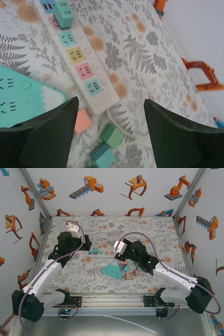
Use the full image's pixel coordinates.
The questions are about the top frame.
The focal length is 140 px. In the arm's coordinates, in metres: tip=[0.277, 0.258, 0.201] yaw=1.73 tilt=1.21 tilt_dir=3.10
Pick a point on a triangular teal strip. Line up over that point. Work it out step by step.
Triangular teal strip: at (21, 98)
Where the gripper would land: (72, 113)
Error right in the picture ~ -0.099 m
Error up in the picture ~ 0.019 m
Picture right, in the arm's axes = (cos(yaw), sin(yaw)) = (cos(1.73), sin(1.73)) = (-0.159, 0.987)
Picture up, in the arm's axes = (-sin(yaw), cos(yaw)) = (-0.987, -0.159)
Move = error right * picture right + error up * picture up = -0.099 * (-0.159, 0.987) + 0.019 * (-0.987, -0.159) = (-0.003, -0.101) m
Target = tip + move = (0.277, 0.258) + (-0.003, -0.101) = (0.274, 0.157) m
Distance to move = sqrt((-0.003)**2 + (-0.101)**2) = 0.101 m
Already lined up (within 0.02 m)? 0.101 >= 0.02, so no
